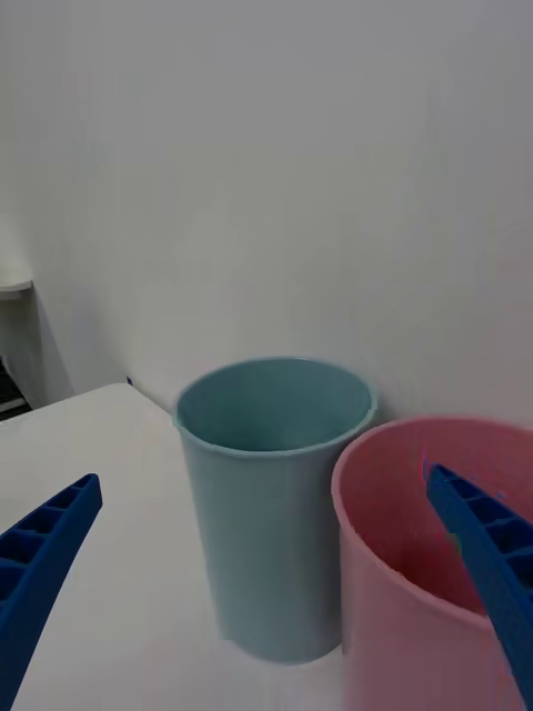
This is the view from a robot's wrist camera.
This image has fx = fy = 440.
Now find how far pixel (405, 213) is from pixel (151, 426). [cm]
58.5
Work out how far pixel (328, 614) is from the camera's viewpoint. [cm]
35.8
If you measured straight from pixel (446, 464) to pixel (328, 614) with a ruler, what would you get? [cm]
16.3
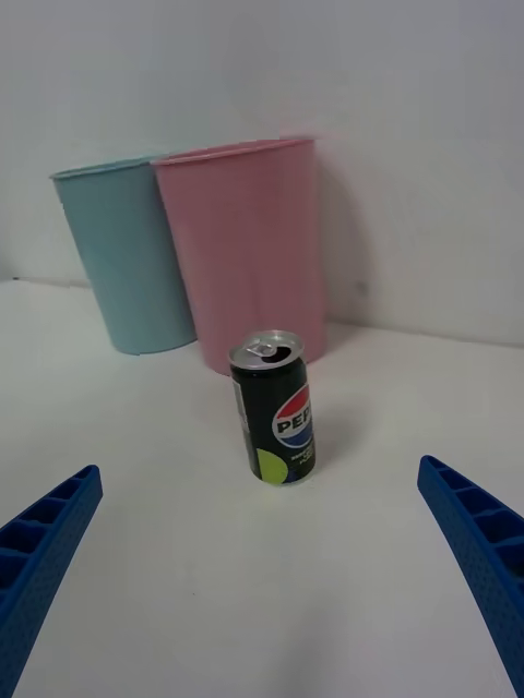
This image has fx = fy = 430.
Now find how far pixel (304, 55) is from pixel (62, 21). [cm]
37.9
Work out how far pixel (435, 414) is from the camera's viewpoint. [cm]
36.2
If you measured straight from pixel (268, 364) to pixel (282, 596) with a ruler, what would you get? [cm]
13.5
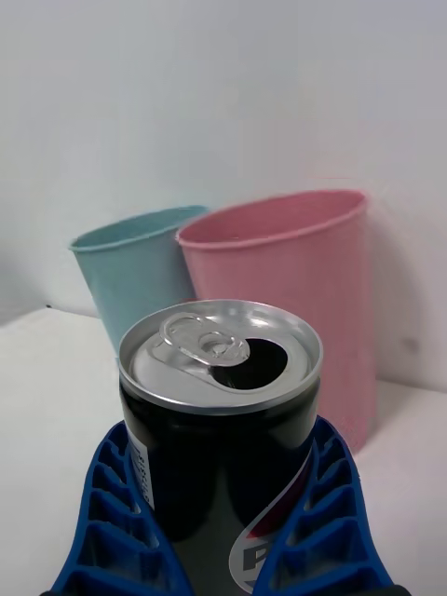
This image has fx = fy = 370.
Now find how far pixel (312, 289) is from pixel (187, 219). [cm]
24.6
Work out how far pixel (187, 219) is from the camera's viewpoint. [cm]
46.3
If you measured straight from pixel (79, 281) to pixel (432, 132) with a ruler, what would you get? [cm]
68.9
